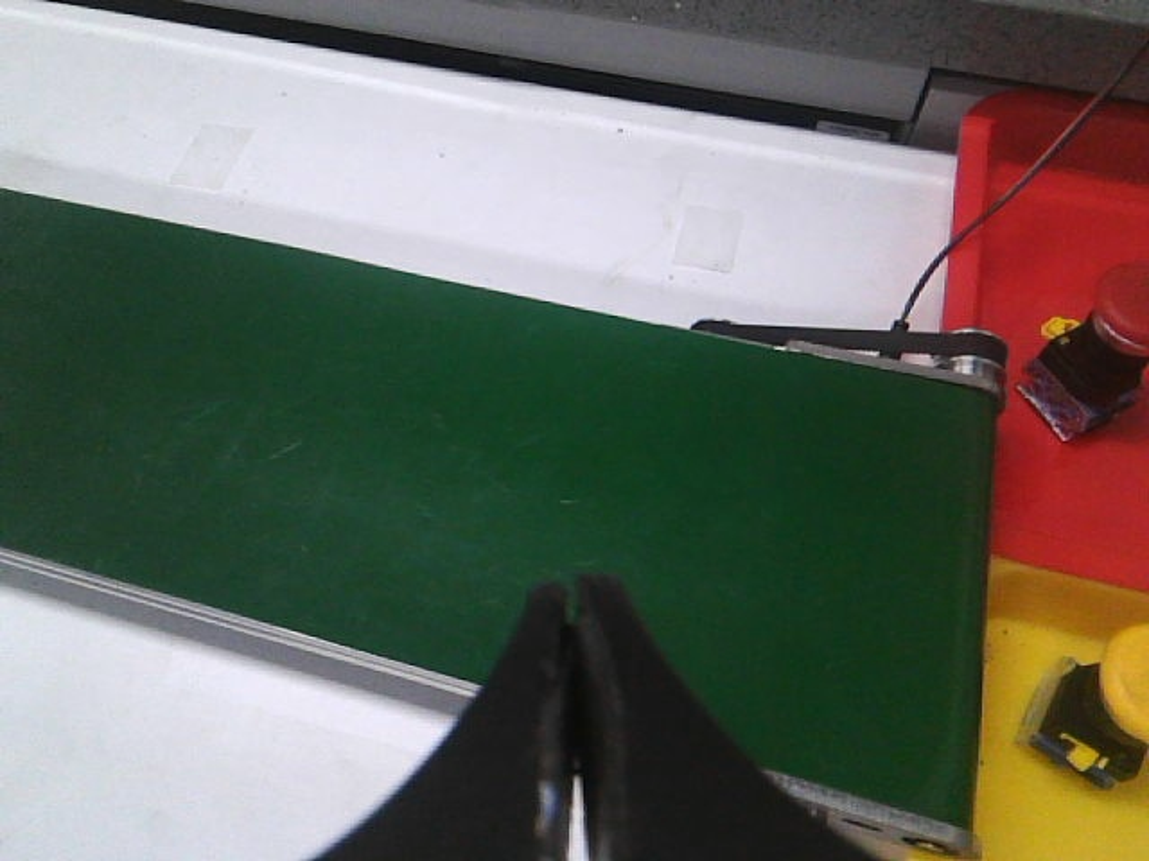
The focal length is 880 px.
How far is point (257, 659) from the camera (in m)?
0.354
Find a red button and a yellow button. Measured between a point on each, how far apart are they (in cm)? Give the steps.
Red button: at (1122, 287), depth: about 33.3 cm
Yellow button: at (1126, 653), depth: about 26.8 cm
Difference in the image plane: about 12.5 cm
Depth difference = 33.3 - 26.8 = 6.5 cm
Distance = sqrt(difference in the image plane^2 + depth difference^2) = sqrt(12.5^2 + 6.5^2) = 14.1 cm
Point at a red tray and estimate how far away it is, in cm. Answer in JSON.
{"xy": [1070, 510], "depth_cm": 36.9}
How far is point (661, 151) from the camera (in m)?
0.482
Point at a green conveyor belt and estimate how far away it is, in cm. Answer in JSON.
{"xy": [325, 447], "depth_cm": 31.9}
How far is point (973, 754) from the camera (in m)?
0.262
